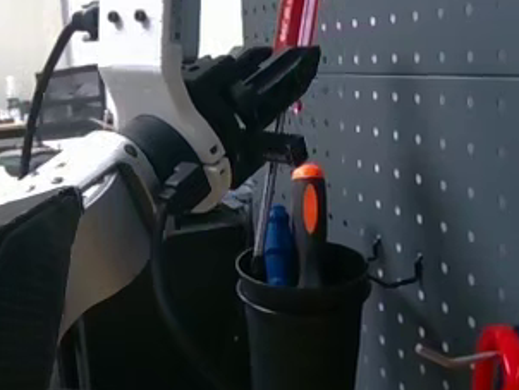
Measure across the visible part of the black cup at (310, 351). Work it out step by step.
Physical size ≈ 6.5 cm
Edge pixels: (250, 357), (358, 348)
Apparent size = √((358 − 250)² + (357 − 348)²) = 108 px
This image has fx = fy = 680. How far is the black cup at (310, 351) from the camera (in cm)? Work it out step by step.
Depth = focal length × physical size ÷ apparent size = 680 × 6.5 ÷ 108 = 40.9 cm
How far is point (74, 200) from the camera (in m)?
0.10
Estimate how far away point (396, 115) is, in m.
0.41
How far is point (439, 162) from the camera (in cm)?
36.9
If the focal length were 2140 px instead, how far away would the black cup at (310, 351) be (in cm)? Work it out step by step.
Depth = focal length × physical size ÷ apparent size = 2140 × 6.5 ÷ 108 = 128.8 cm
